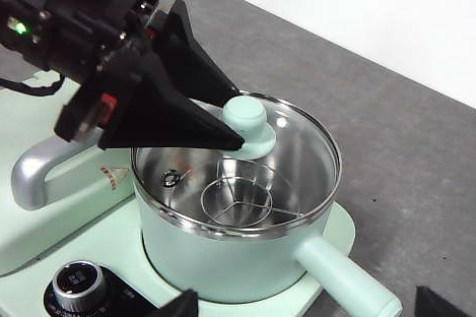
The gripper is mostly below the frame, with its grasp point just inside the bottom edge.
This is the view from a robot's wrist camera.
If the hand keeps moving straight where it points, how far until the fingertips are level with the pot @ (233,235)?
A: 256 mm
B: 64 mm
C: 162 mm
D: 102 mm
C
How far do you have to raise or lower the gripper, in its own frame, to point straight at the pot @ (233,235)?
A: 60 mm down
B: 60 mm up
A
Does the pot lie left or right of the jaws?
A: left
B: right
A
